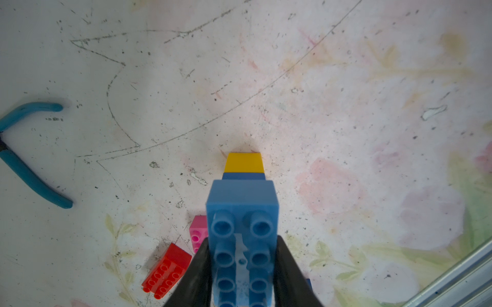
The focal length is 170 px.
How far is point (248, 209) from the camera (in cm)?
7.4
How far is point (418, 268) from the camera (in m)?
0.193
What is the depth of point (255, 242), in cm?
7.7
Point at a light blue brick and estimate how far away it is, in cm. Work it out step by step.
Location: (241, 201)
Edges: (208, 243), (276, 243)
Apparent size = 276 - 208 = 68 px
Physical size: about 3.0 cm
Distance from the camera = focal length * physical size / apparent size = 170 * 3.0 / 68 = 7.5 cm
